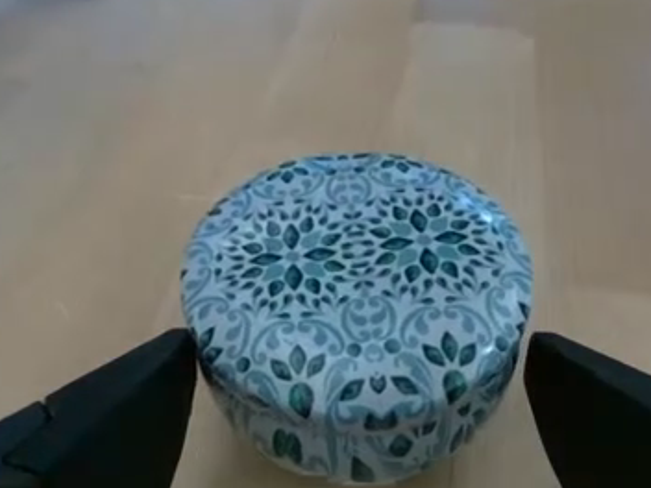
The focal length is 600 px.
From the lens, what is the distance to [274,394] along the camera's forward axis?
8.8cm

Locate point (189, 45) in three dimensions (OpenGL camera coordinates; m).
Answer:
(-0.057, 0.083, -0.248)

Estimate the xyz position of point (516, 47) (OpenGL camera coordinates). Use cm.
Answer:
(7.3, 7.5, -23.2)

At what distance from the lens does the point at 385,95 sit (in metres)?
0.215

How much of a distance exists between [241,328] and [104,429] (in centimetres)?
3.0

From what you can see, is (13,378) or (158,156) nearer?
(13,378)

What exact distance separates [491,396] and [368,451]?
0.021 m

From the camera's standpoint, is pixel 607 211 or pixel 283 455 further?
pixel 607 211

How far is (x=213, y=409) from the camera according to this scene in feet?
0.434

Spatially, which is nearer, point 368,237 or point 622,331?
point 368,237

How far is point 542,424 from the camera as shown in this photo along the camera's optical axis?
101mm

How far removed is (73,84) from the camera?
0.231 m

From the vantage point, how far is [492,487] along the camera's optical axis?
11.9 centimetres

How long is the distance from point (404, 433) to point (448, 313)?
0.065ft

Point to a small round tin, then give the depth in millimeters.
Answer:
(352, 300), 97 millimeters

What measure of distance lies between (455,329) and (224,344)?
3.6 cm

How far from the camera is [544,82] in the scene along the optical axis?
0.215 m

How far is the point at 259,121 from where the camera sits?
207 millimetres
